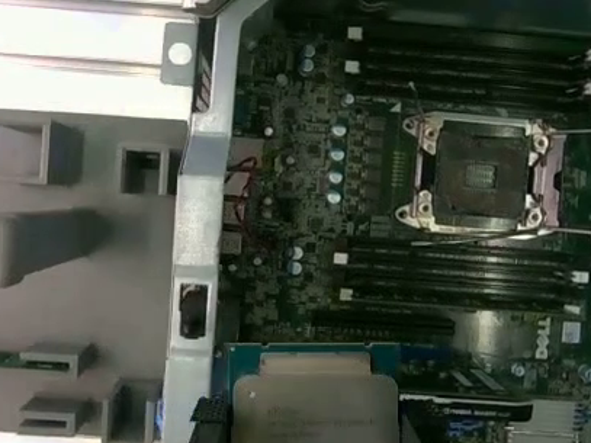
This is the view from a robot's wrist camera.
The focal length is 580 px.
**Question:** Given 23 cm, is point [254, 93] nearer the camera than that? Reply YES or NO.
**Answer:** NO.

**Question:** Which has more distance from the camera: point [546, 328] or point [492, 410]?
**Answer:** Point [546, 328].

**Question:** distance from camera to the socket located at [478, 175] (cm)?
**Answer:** 36.4 cm.

**Question:** Is point [58, 385] at less than 90 cm from the camera? Reply YES or NO.
**Answer:** YES.

**Question:** If you stretched a string from point [58, 385] straight to the socket located at [478, 175], how long would it be (cm)?
**Answer:** 30.1 cm.

**Question:** Would you say point [230, 204] sits under 50 cm away from the camera? Reply YES or NO.
**Answer:** YES.

